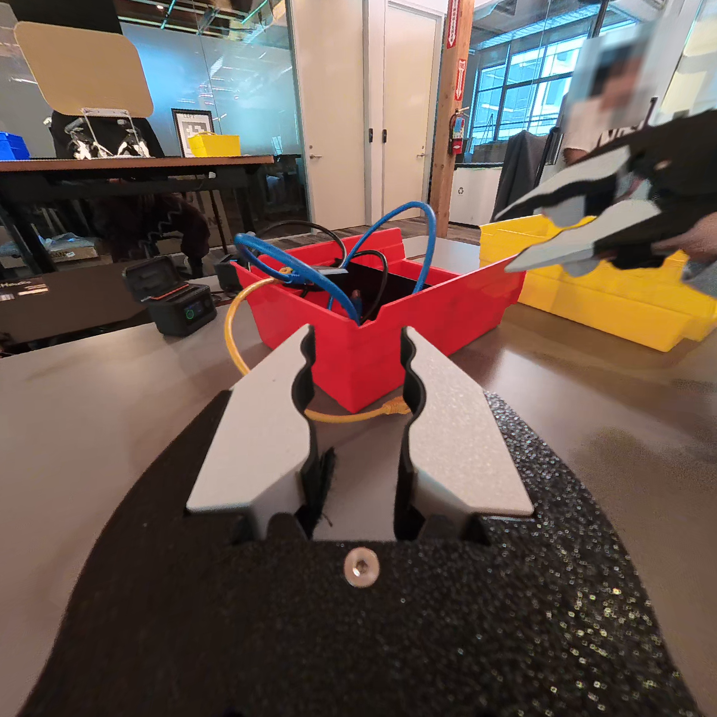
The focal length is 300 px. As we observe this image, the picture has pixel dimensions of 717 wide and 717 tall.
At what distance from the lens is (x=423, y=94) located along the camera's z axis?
4263 millimetres

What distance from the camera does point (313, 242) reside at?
12.482 feet

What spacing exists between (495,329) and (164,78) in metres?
3.972

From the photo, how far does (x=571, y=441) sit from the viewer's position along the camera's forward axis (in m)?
0.244

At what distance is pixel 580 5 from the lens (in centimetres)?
351.5

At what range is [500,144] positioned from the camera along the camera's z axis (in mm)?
4355

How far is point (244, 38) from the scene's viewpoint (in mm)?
2961

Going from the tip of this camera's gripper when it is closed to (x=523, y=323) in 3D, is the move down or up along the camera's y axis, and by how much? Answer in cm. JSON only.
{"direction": "up", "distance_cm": 3.3}

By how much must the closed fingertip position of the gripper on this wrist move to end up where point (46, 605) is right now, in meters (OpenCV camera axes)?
(-0.166, 0.147, 0.008)

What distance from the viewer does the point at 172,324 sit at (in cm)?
39.6

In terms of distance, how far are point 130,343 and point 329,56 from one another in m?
4.562

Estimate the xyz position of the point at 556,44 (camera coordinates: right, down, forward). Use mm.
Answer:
(2517, -3981, 3815)

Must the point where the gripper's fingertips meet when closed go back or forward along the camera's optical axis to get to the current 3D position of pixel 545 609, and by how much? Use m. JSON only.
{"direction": "back", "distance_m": 0.107}

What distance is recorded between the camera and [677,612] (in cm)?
15.2

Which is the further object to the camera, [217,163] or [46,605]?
[217,163]

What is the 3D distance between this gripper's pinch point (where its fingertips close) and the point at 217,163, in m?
1.692

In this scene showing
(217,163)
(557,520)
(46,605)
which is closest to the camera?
(557,520)

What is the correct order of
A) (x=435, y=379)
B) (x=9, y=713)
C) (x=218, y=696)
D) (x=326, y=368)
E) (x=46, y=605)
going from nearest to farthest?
(x=218, y=696) → (x=435, y=379) → (x=9, y=713) → (x=46, y=605) → (x=326, y=368)

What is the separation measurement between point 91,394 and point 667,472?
51.1 cm

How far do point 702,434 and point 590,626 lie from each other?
1.058 ft

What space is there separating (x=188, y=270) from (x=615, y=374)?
2.832 m

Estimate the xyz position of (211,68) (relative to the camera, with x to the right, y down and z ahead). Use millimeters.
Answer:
(-1422, -2809, 2918)

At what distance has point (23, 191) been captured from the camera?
114.1cm

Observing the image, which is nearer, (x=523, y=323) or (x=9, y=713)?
(x=9, y=713)

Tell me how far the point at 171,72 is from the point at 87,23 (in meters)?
2.416

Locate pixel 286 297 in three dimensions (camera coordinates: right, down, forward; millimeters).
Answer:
(-62, -54, 262)

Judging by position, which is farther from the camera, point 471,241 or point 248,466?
point 471,241
